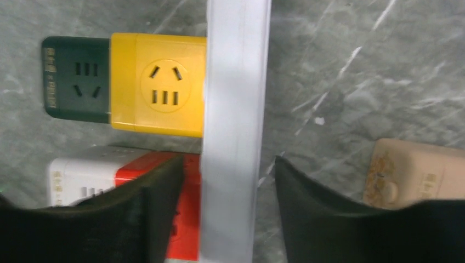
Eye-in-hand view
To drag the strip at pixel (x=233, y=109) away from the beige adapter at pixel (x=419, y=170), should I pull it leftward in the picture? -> Yes
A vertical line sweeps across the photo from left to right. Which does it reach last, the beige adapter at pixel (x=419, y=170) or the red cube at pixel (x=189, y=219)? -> The beige adapter
